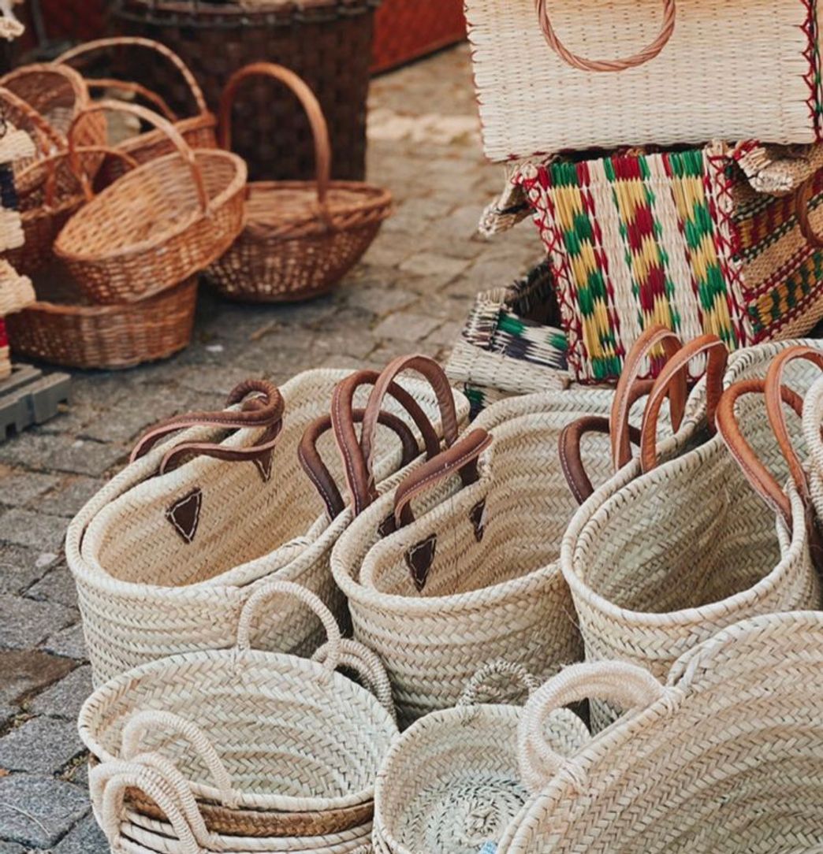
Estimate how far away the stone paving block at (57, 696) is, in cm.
281.1
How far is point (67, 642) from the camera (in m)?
2.98
